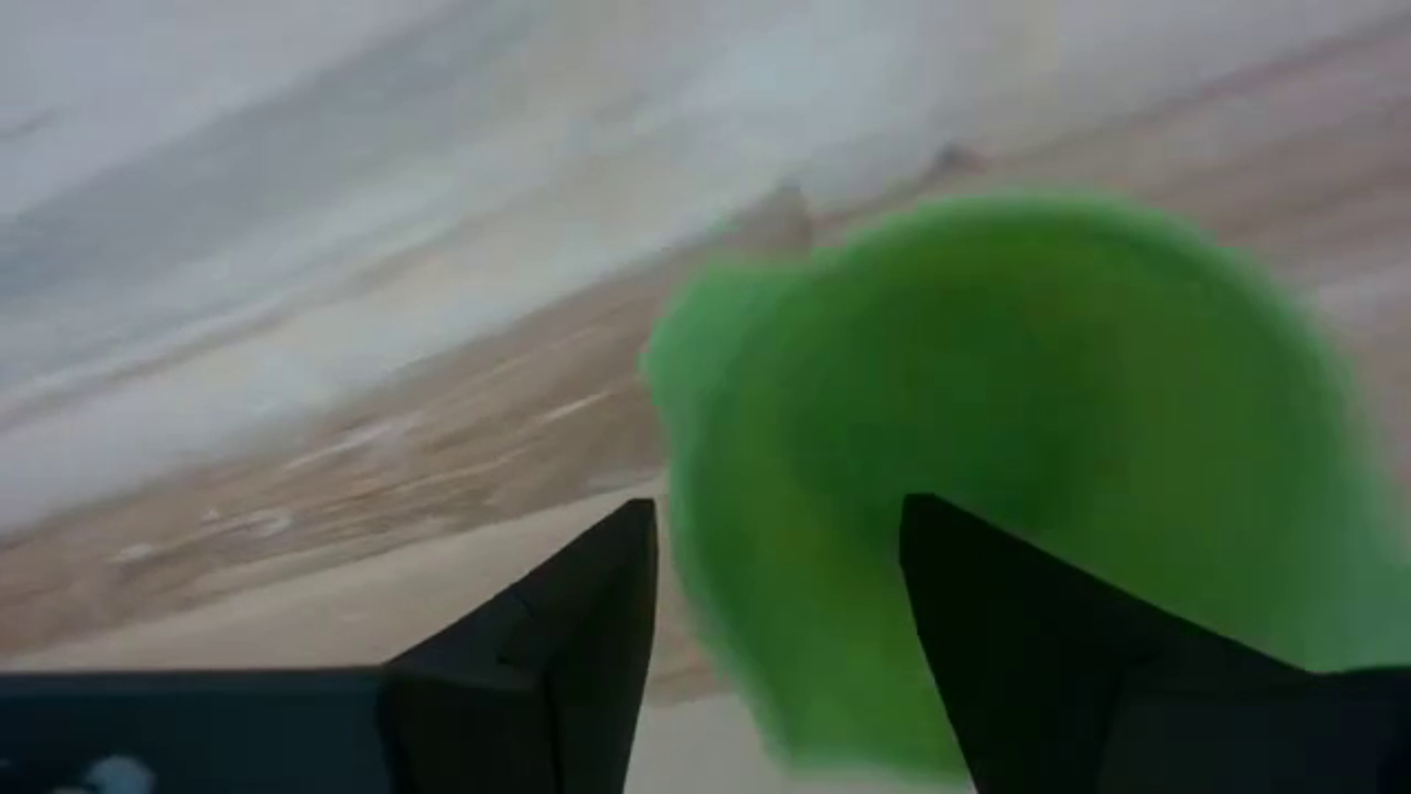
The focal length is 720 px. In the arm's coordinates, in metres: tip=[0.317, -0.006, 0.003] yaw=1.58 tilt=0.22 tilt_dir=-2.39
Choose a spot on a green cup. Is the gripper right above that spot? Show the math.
Green cup: at (1030, 360)
Spot straight below the gripper: (783, 500)
Offset right in the picture ≈ 0.038 m
Offset up in the picture ≈ 0.025 m
Picture right, in the arm's axes = (cos(yaw), sin(yaw)) = (cos(1.58), sin(1.58)) = (-0.009, 1.000)
Picture up, in the arm's axes = (-sin(yaw), cos(yaw)) = (-1.000, -0.009)
Move = offset right · picture right + offset up · picture up = 0.038 · (-0.009, 1.000) + 0.025 · (-1.000, -0.009) = (-0.025, 0.038) m
Goal = tip + move = (0.317, -0.006) + (-0.025, 0.038) = (0.292, 0.032) m
Distance to move = √((-0.025)² + 0.038²) = 0.045 m
Lined up (within 0.02 m)? 0.045 ≥ 0.02, so no
